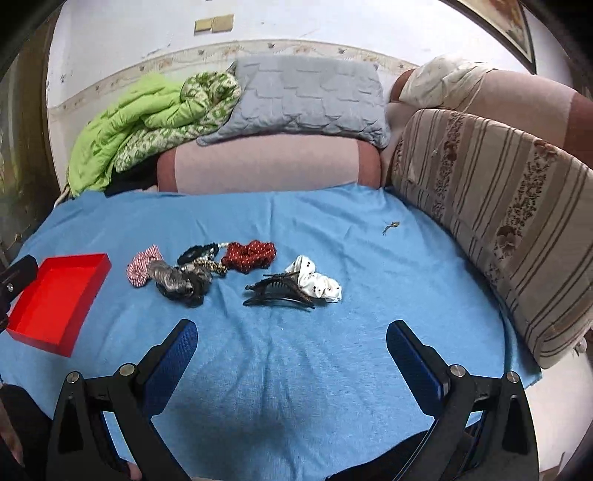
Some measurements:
- Work out how far the surface at <212, 142> is from the camera's viewpoint. (in cm) Return JSON.
- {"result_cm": 64.6}
- distance from the surface at <291, 329> to the surface at <394, 219> in cm? Return JSON.
- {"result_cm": 42.8}
- Please tell me the depth of the surface at <211, 172> as seen from the camera. (in cm) Return JSON.
- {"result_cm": 67.0}
